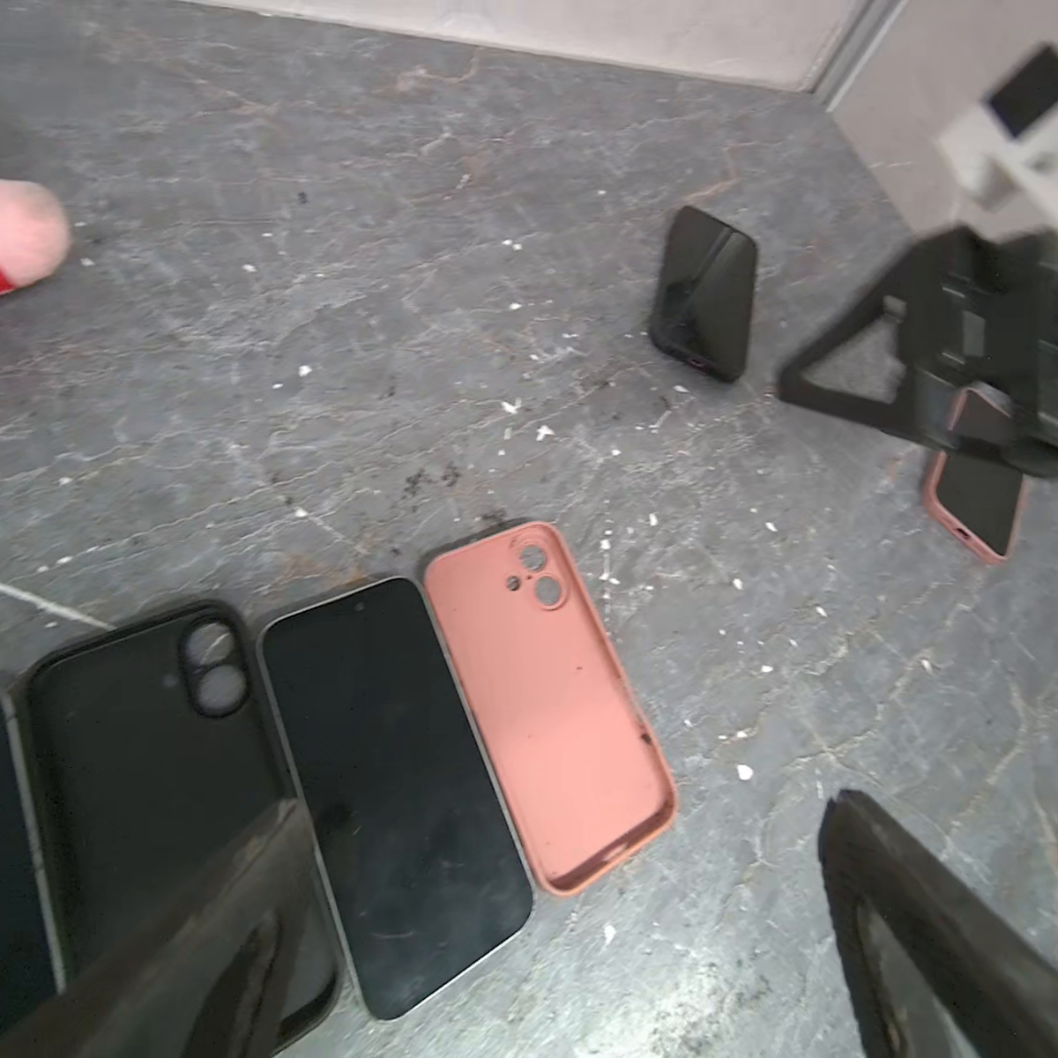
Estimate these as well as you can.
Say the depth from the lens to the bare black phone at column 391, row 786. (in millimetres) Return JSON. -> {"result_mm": 244}
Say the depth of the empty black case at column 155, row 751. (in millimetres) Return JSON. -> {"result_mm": 223}
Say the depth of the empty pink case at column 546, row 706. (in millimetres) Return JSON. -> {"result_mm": 281}
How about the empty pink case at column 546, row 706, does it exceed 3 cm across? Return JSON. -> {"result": true}
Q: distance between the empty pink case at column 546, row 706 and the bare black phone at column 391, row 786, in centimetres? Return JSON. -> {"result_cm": 7.5}
